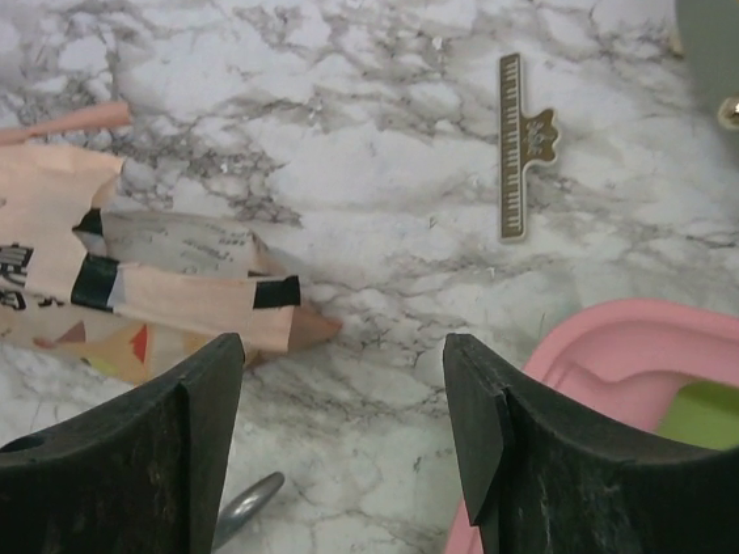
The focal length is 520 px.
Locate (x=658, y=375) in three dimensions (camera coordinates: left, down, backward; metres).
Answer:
(-0.144, 0.049, -0.255)

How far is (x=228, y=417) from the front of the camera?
0.431ft

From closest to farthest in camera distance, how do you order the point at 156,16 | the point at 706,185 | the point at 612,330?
the point at 612,330 → the point at 706,185 → the point at 156,16

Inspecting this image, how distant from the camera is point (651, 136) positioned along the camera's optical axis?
0.371 meters

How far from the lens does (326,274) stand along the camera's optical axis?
1.324 ft

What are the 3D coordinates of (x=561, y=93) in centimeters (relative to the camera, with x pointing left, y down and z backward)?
(-14.6, -13.9, -39.0)

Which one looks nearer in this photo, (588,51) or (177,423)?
(177,423)

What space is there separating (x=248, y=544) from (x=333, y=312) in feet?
0.603

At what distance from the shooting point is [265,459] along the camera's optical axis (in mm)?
388

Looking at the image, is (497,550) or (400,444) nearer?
(497,550)

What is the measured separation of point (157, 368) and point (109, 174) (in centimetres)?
11.7

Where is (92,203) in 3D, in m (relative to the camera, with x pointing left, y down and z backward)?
(0.155, -0.041, -0.286)

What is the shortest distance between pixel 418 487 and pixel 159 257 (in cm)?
23.3

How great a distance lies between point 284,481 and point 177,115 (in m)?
0.324

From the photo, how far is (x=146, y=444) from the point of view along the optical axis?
0.080 meters

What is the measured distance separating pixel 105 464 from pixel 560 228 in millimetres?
356

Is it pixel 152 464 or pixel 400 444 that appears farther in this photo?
pixel 400 444

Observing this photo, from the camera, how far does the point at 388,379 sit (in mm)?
380

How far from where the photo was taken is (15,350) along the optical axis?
17.76 inches

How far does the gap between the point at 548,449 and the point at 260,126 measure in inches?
16.27

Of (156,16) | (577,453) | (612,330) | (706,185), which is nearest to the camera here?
(577,453)

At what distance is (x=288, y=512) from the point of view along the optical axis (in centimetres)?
37.8

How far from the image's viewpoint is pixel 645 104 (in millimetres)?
376
